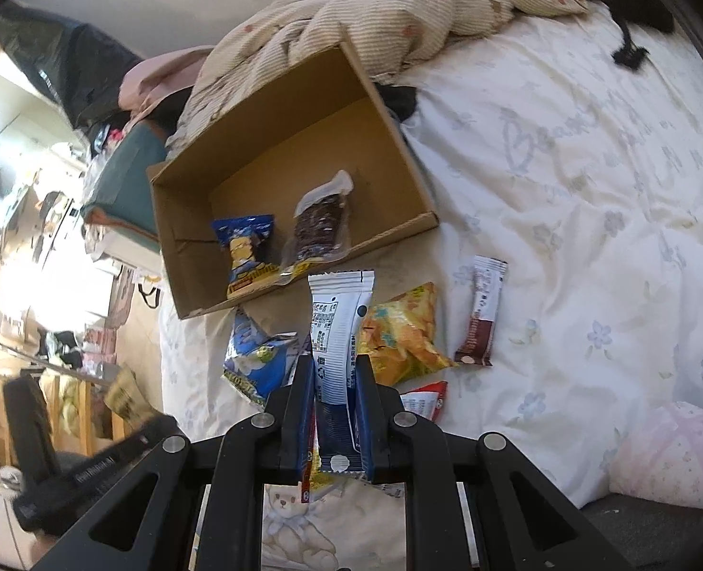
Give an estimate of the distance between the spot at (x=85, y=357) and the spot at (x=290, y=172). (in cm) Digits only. 230.2
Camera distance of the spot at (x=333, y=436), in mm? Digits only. 100
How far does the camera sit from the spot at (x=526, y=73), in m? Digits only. 0.254
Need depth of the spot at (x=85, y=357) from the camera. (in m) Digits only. 1.457
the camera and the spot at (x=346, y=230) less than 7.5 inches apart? No.
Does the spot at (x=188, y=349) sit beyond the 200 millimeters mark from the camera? Yes.
